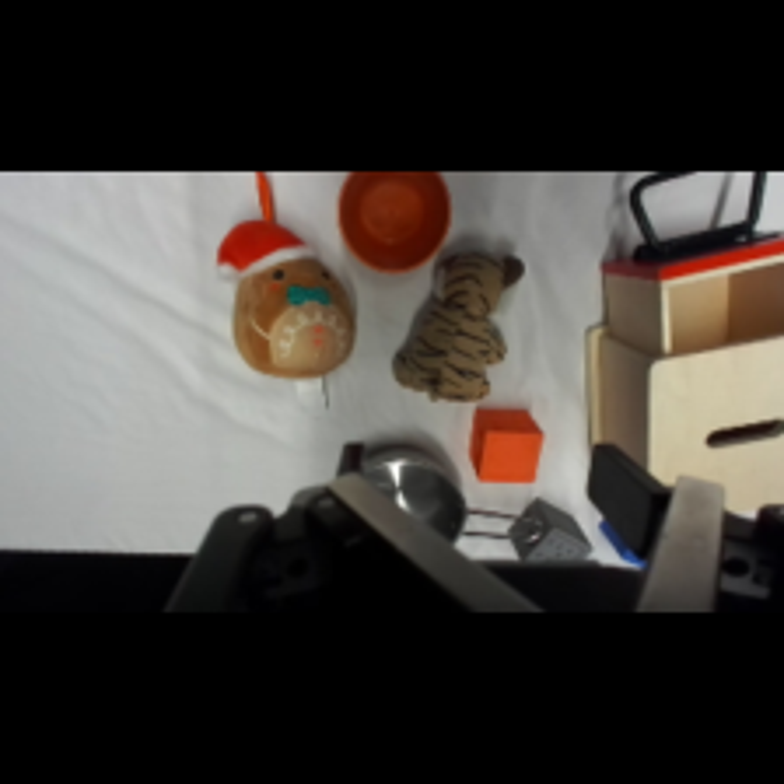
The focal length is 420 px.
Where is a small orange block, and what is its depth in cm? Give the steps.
Position in the image: (509, 446)
Endpoints: (509, 411), (509, 481)
Size in pixels = 481 - 411 = 70 px
Physical size: about 6.9 cm
Depth = focal length * physical size / size in pixels = 420 * 6.9 / 70 = 41.4 cm
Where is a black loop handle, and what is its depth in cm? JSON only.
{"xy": [656, 250], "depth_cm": 33.4}
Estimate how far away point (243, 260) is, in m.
0.329
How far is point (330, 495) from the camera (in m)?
0.109
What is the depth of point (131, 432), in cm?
44.3
